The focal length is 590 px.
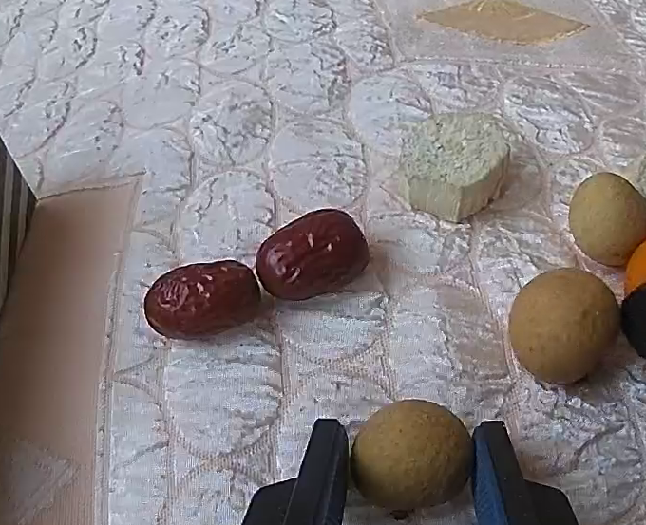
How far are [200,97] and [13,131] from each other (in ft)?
0.262

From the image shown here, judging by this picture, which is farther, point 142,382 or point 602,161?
point 602,161

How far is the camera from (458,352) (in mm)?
139

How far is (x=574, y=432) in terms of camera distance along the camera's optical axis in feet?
0.403

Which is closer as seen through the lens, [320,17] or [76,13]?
[320,17]

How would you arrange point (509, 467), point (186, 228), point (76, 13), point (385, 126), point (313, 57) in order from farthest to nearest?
1. point (76, 13)
2. point (313, 57)
3. point (385, 126)
4. point (186, 228)
5. point (509, 467)

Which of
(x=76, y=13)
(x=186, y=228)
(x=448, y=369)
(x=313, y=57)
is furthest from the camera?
(x=76, y=13)

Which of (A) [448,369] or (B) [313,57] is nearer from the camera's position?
(A) [448,369]

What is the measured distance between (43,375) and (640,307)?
5.92 inches

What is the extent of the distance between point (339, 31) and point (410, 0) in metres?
0.043

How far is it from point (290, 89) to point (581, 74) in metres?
0.113

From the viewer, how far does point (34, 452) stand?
129mm

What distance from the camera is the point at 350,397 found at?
0.440 feet

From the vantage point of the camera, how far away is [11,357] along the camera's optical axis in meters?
0.146

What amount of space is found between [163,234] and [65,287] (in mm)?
33

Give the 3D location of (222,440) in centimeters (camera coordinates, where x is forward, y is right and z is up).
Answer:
(12.9, -2.4, -4.0)

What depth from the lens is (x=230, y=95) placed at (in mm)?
205

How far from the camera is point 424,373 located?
5.34 inches

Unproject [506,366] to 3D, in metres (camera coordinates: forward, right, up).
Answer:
(0.135, 0.044, -0.025)

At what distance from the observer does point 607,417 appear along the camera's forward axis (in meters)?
0.124

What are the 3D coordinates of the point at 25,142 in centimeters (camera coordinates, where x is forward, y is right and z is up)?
(20.2, -11.6, 4.7)

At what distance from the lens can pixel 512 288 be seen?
14.8 centimetres

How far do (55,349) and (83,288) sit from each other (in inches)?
0.79
